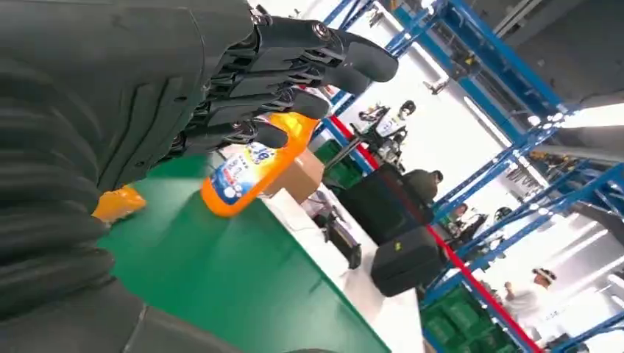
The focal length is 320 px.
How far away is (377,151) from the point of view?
13.863ft

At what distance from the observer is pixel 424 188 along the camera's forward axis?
382.6 centimetres

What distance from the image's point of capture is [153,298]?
1.244ft
